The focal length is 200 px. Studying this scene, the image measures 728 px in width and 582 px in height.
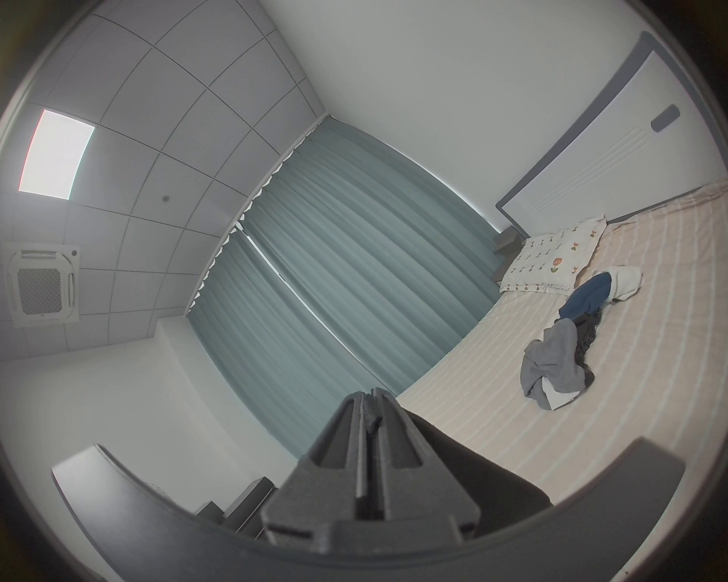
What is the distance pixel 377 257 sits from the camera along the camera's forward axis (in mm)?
1703

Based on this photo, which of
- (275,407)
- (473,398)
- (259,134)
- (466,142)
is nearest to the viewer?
(473,398)

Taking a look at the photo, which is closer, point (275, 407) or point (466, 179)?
point (466, 179)

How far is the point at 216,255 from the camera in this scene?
212.0 cm

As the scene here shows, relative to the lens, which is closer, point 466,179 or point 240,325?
point 466,179

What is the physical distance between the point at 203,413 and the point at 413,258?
2.879m

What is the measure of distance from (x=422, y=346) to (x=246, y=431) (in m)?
2.247

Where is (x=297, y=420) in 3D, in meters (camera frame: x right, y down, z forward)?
(-0.744, 1.458, 1.908)

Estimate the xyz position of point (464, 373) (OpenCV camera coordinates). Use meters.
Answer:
(0.528, 0.427, 0.914)

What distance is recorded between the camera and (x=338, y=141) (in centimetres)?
178.0

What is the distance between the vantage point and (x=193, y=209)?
4.896 ft

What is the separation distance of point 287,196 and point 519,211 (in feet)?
6.861

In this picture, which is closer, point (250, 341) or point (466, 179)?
point (466, 179)

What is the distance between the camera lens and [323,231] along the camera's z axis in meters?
1.807

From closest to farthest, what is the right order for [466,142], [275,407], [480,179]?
1. [466,142]
2. [480,179]
3. [275,407]

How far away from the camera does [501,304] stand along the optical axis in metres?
1.108

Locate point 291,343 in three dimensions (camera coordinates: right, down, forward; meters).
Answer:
(-0.725, 0.535, 1.896)

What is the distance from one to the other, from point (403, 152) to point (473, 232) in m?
0.982

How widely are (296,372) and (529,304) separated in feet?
6.661

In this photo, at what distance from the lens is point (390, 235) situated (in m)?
1.678

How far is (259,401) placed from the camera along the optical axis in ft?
6.600

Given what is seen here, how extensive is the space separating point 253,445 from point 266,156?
3252 mm

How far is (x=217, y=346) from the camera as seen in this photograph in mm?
2146
